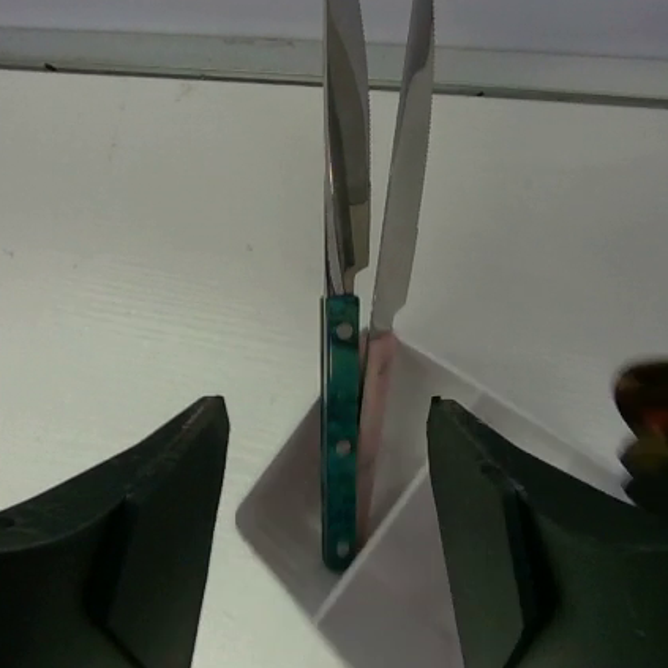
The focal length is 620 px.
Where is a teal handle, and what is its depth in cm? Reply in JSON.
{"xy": [340, 424], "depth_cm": 22.5}
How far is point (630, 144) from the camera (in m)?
0.29
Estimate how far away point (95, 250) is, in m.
0.33
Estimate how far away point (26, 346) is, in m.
0.33
